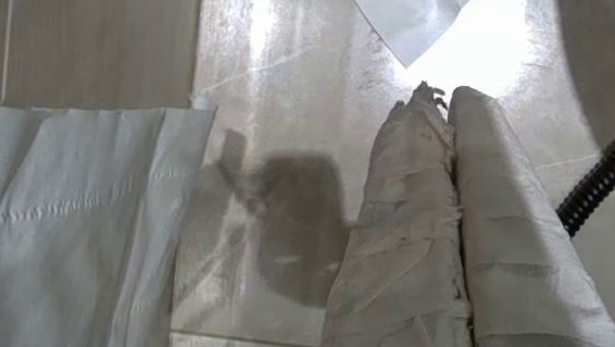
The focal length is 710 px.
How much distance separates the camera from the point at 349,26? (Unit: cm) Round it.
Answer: approx. 58 centimetres
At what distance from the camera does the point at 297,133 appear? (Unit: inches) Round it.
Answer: approx. 23 inches
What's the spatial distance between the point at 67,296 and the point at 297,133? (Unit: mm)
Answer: approx. 407 millimetres
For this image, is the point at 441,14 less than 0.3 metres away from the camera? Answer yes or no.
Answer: no
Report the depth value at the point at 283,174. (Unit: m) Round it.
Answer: approx. 0.59 metres
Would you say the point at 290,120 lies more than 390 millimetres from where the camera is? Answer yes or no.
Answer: yes
